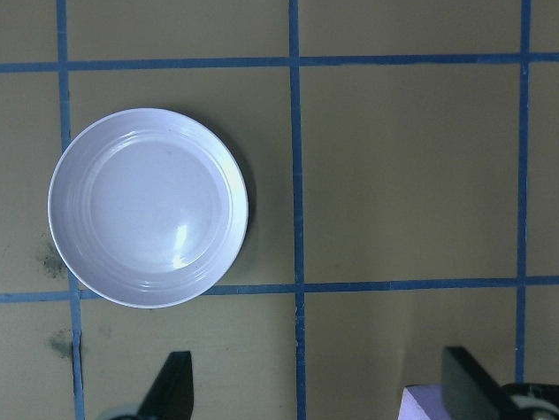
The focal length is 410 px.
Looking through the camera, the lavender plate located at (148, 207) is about 43 cm away.
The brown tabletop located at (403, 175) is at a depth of 43 cm.
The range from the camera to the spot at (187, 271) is 43 cm.
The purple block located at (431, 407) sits 40 cm from the camera.
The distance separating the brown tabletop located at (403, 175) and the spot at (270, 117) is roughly 15 cm.
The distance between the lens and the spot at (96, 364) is 44 cm.
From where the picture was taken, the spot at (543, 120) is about 43 cm away.
